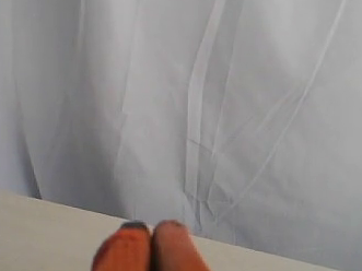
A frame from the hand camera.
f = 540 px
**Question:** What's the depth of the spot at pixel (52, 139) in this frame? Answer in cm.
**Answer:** 76.8 cm

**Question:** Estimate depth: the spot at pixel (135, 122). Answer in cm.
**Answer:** 74.1 cm

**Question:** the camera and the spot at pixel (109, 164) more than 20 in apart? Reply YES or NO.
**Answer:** YES

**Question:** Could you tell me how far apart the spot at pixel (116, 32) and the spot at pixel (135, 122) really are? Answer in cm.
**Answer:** 12.8 cm

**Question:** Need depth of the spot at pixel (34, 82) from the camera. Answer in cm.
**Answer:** 73.7 cm

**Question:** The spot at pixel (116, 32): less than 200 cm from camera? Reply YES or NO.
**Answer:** YES

